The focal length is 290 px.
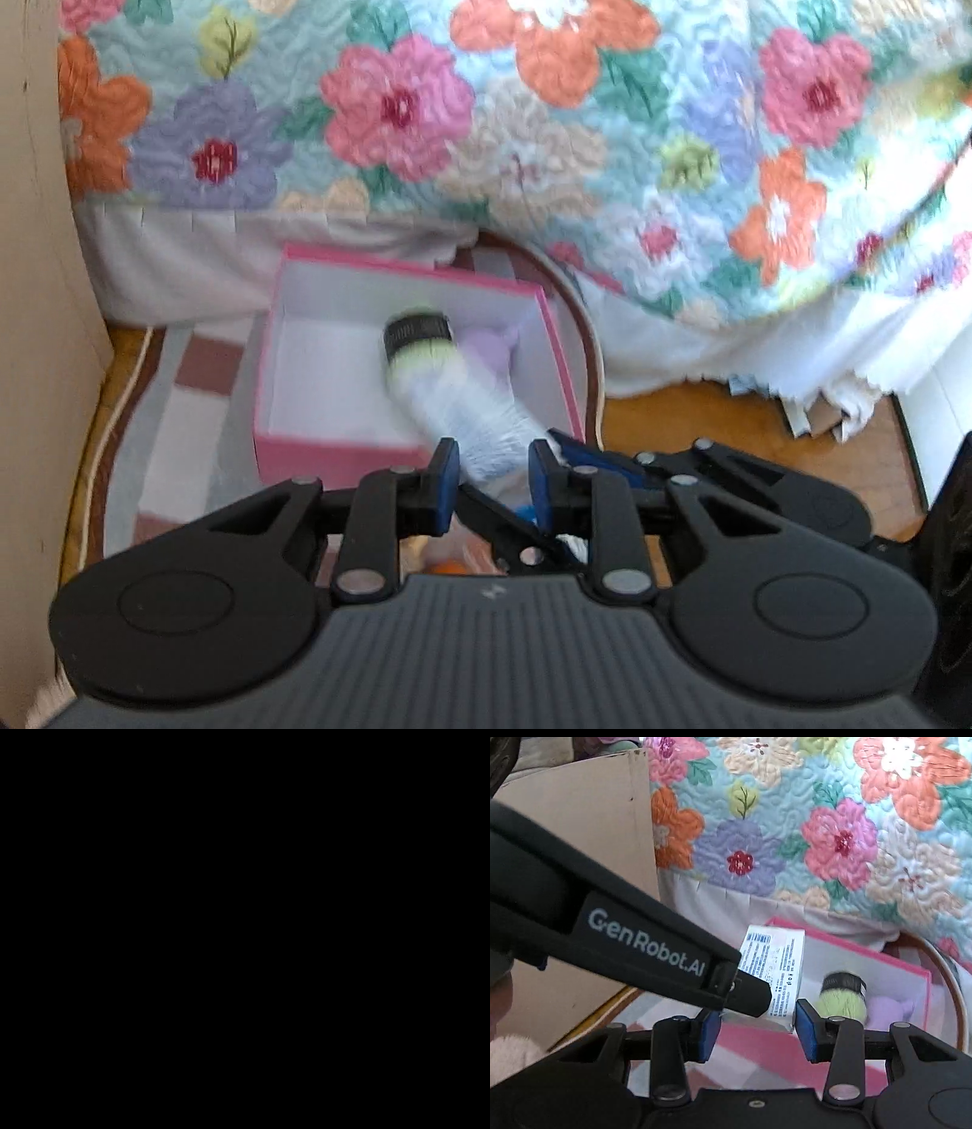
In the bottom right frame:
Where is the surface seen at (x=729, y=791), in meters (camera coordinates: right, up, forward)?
(-0.005, 0.233, 0.451)

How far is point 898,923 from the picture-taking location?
425 mm

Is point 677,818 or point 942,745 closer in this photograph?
point 942,745

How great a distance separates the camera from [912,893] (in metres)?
0.359

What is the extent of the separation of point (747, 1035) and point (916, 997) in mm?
281

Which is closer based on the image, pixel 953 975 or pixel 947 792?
pixel 947 792

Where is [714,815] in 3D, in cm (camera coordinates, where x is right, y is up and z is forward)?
(-3.0, 19.7, 47.2)

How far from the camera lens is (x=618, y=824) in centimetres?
38.7

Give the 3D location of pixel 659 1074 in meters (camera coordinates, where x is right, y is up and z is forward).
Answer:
(-0.018, -0.034, 0.065)

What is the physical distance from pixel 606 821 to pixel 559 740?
14.1 centimetres

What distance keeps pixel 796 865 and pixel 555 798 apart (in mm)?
399

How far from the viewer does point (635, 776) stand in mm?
373

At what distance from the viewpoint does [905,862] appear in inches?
13.48

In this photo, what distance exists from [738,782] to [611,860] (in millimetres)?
240

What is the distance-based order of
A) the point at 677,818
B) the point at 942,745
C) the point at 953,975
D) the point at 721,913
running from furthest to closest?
1. the point at 721,913
2. the point at 677,818
3. the point at 953,975
4. the point at 942,745

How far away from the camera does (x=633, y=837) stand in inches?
16.58

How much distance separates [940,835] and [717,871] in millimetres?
373

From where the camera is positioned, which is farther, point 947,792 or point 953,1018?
point 953,1018

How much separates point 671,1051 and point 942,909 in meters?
0.397

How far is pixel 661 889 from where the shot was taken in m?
0.584

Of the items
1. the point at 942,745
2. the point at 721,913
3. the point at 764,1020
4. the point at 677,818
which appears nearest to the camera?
the point at 764,1020

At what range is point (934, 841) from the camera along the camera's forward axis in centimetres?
29.2

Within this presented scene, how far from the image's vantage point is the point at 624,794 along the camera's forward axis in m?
0.373
